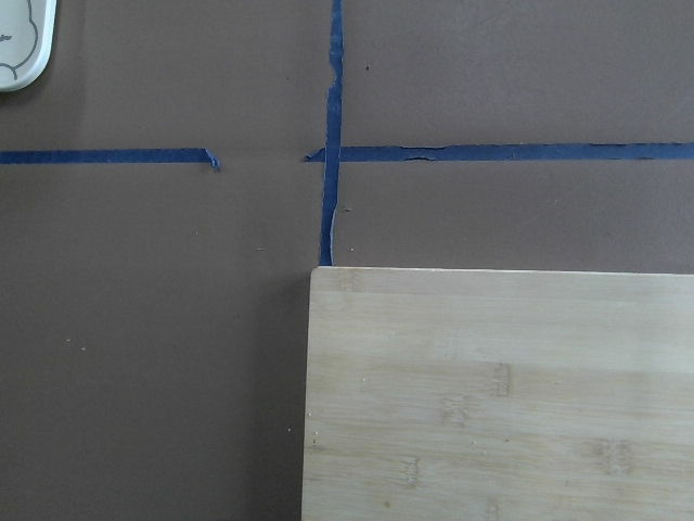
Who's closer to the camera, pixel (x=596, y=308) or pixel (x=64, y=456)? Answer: pixel (x=596, y=308)
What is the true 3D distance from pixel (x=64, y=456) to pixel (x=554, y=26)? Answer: 0.438 metres
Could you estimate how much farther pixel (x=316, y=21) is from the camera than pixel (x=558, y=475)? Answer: 0.066 metres
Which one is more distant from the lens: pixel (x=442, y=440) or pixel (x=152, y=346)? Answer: pixel (x=152, y=346)
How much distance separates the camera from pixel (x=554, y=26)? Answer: 0.320 metres
